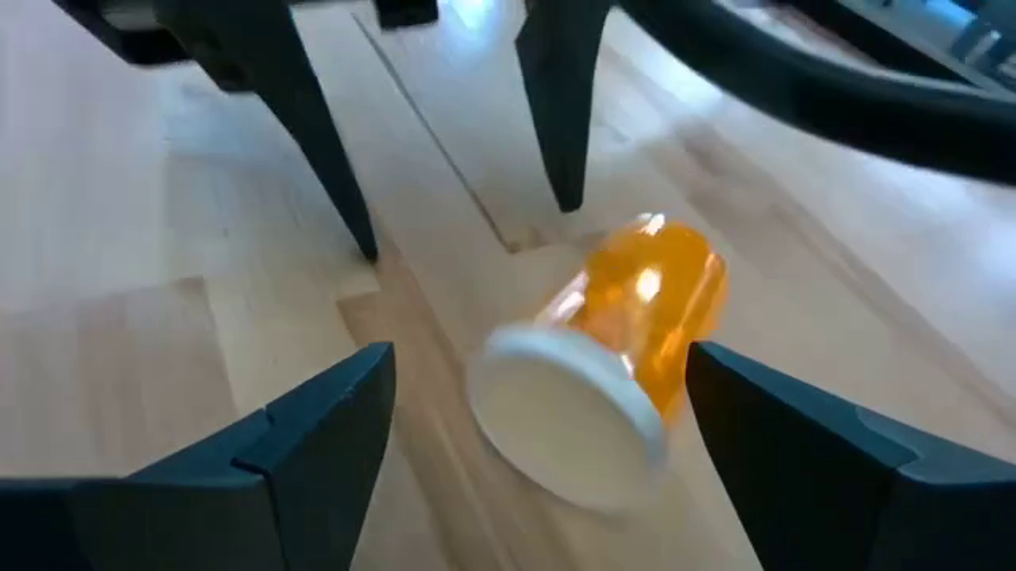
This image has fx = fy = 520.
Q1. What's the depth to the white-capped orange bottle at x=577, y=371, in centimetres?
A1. 9.7 cm.

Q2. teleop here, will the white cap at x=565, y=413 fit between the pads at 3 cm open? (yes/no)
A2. No.

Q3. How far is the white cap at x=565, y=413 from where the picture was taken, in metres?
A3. 0.105 m.

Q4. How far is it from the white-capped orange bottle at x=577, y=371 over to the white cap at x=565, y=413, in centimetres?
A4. 1.3 cm.

